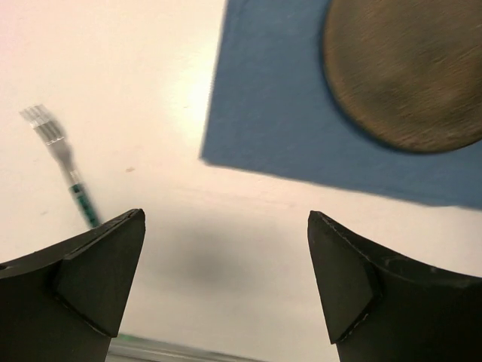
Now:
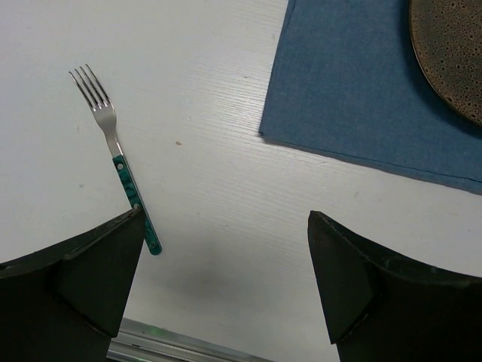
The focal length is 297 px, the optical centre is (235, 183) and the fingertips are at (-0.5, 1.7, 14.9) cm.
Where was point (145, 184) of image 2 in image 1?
[104, 208]
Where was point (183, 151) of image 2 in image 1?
[135, 176]
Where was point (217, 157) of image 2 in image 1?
[165, 180]
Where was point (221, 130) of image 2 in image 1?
[166, 156]
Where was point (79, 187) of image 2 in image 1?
[40, 215]
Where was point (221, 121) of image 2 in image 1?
[166, 149]
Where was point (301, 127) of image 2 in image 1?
[238, 150]
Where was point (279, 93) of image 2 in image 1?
[216, 120]
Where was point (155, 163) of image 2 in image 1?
[111, 188]
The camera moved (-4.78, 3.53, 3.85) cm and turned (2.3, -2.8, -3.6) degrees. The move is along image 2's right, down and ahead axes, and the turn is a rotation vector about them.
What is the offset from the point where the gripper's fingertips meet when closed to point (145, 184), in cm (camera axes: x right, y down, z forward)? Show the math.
Same point in image 1: (104, 208)
Lens distortion: small
Corrected for the turn = (104, 208) rotated by (-2.3, 2.8, 3.6) degrees = (119, 212)
Disparity in y = 212 - 184 = 28 px
Pixels from centre = 212 - 183 = 29 px
Depth = (focal length * move down - pixels from centre * move ahead) / disparity = (297 * 3.53 - 29 * 3.85) / 28 = (1048.41 - 111.65) / 28 = 936.76 / 28 = 33.5 cm
Right of the camera = (x - centre x) * depth / focal length = (145 - 235) * 33.5 / 297 = -10.2 cm
Down from the camera = (y - centre y) * depth / focal length = (184 - 183) * 33.5 / 297 = 0.1 cm
Offset = (right, down, depth) - fingertips = (-10.2, 0.1, 33.5) - (-0.5, 1.7, 14.9) = (-9.7, -1.6, 18.6) cm
Between the fingers? no
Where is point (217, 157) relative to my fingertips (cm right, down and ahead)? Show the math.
Same point in image 1: (165, 180)
Lens distortion: small
Corrected for the turn = (165, 180) rotated by (-2.3, 2.8, 3.6) degrees = (180, 188)
Disparity in x = 180 - 217 = -37 px
Pixels from centre = 180 - 235 = -55 px
Depth = (focal length * move right - pixels from centre * move ahead) / disparity = (297 * (-4.78) - (-55) * 3.85) / (-37) = (-1419.66 - (-211.75)) / (-37) = -1207.91 / (-37) = 32.6 cm
Right of the camera = (x - centre x) * depth / focal length = (217 - 235) * 32.6 / 297 = -2.0 cm
Down from the camera = (y - centre y) * depth / focal length = (157 - 183) * 32.6 / 297 = -2.9 cm
Offset = (right, down, depth) - fingertips = (-2.0, -2.9, 32.6) - (-0.5, 1.7, 14.9) = (-1.5, -4.6, 17.7) cm
Between the fingers? no
